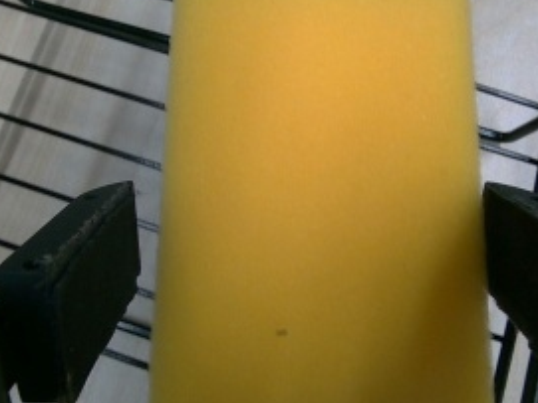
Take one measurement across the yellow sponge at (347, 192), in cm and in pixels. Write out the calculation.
True size: about 6.5 cm
Opposite edges: (163, 192), (477, 192)
Apparent size = 477 - 163 = 314 px
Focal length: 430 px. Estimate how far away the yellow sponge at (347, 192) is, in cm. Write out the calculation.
Depth = focal length * true size / apparent size = 430 * 6.5 / 314 = 8.9 cm
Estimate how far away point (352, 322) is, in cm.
8.7
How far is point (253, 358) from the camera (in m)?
0.086
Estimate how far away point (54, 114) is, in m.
0.163
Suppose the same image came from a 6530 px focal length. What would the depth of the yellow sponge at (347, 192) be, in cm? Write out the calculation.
Depth = focal length * true size / apparent size = 6530 * 6.5 / 314 = 135.2 cm
